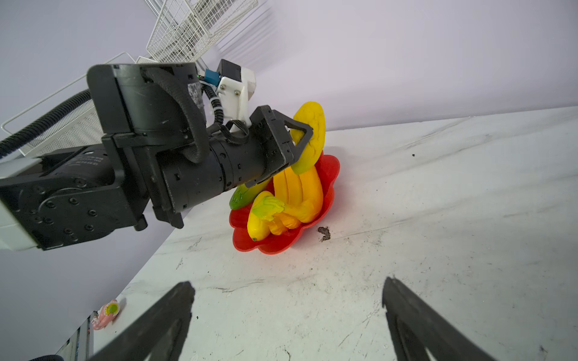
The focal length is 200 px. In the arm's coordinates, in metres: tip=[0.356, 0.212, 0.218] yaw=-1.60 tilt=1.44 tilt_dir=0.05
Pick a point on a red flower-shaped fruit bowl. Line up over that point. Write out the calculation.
Red flower-shaped fruit bowl: at (274, 245)
Going straight down, the gripper lands: below the picture
Error right in the picture ≈ -0.112 m
Error up in the picture ≈ 0.169 m
Picture right, in the arm's axes = (cos(yaw), sin(yaw)) = (cos(-1.60), sin(-1.60)) = (-0.029, -1.000)
Picture up, in the arm's axes = (-sin(yaw), cos(yaw)) = (1.000, -0.029)
Move = error right * picture right + error up * picture up = -0.112 * (-0.029, -1.000) + 0.169 * (1.000, -0.029) = (0.172, 0.107) m
Goal = tip + move = (0.356, 0.212) + (0.172, 0.107) = (0.528, 0.319) m
Length of the move = sqrt(0.172^2 + 0.107^2) = 0.203 m
Lined up before moving (within 0.02 m)? 0.203 >= 0.02, so no
